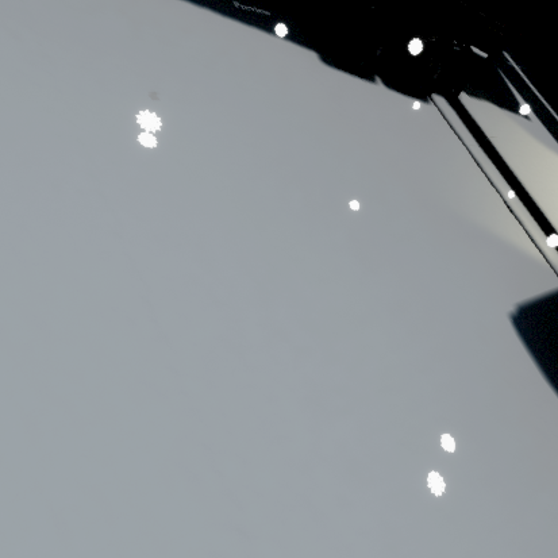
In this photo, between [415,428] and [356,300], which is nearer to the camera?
[415,428]

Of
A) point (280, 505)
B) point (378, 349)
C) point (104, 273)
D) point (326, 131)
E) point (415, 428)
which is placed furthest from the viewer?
point (326, 131)

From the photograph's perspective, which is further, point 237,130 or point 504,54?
point 504,54

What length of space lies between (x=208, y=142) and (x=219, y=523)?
150 inches

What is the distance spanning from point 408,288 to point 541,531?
2867 mm

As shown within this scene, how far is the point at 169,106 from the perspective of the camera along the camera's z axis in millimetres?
5072

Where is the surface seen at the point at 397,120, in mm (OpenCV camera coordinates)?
(1988, -2563, 7266)

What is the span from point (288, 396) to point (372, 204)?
306 centimetres

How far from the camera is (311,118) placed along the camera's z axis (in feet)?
20.3

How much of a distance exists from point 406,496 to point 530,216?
5.86 m

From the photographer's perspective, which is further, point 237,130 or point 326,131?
point 326,131

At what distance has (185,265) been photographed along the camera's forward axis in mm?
3972

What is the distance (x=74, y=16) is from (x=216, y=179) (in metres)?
2.41

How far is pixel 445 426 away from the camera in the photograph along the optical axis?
13.4 ft

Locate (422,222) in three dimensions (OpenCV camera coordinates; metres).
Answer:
(2.00, -0.77, 5.93)

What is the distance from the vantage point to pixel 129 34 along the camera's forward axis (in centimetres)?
550

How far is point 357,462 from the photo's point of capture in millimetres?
3482

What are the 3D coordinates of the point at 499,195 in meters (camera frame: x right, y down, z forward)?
(3.87, -1.45, 7.41)

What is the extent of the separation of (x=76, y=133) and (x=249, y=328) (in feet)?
7.86

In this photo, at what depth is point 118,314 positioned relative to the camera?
3466 mm

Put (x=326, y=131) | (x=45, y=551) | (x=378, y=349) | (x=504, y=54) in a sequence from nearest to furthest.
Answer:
(x=45, y=551) → (x=378, y=349) → (x=326, y=131) → (x=504, y=54)

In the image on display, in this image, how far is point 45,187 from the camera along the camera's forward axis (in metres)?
3.87

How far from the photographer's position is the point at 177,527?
2.75m
